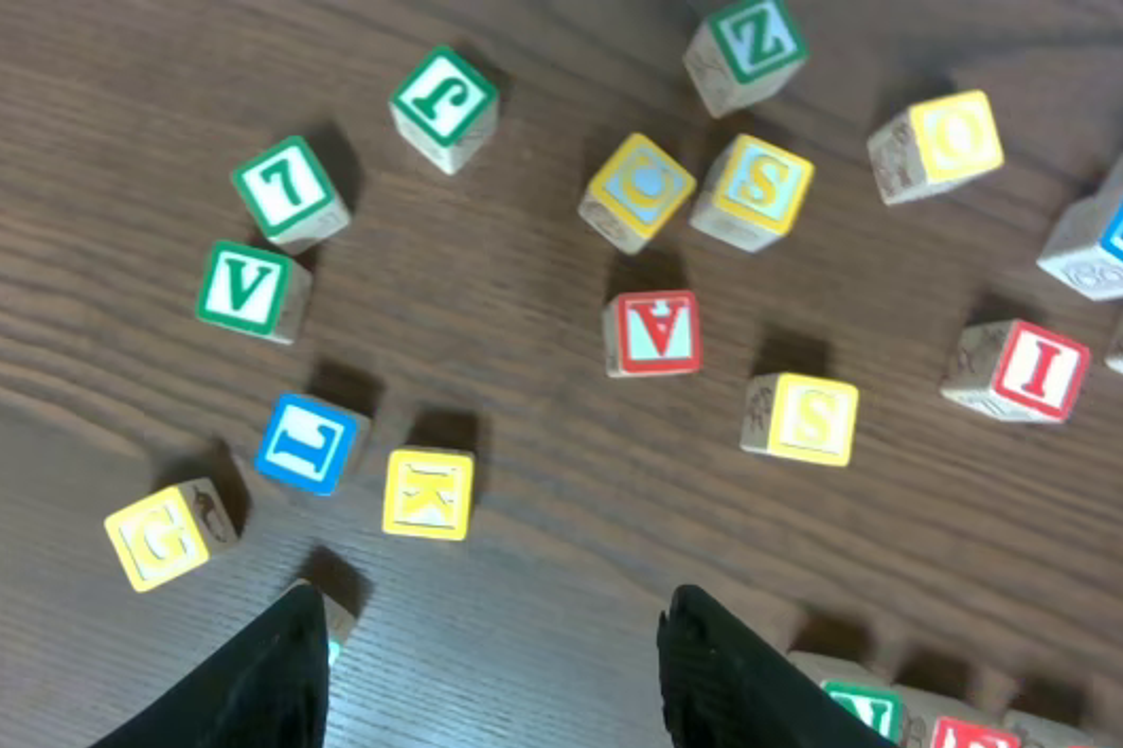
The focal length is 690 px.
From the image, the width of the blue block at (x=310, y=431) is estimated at 3 cm.
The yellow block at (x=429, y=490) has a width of 3 cm.
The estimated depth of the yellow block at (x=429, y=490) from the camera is 25 cm.
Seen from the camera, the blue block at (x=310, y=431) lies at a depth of 25 cm.
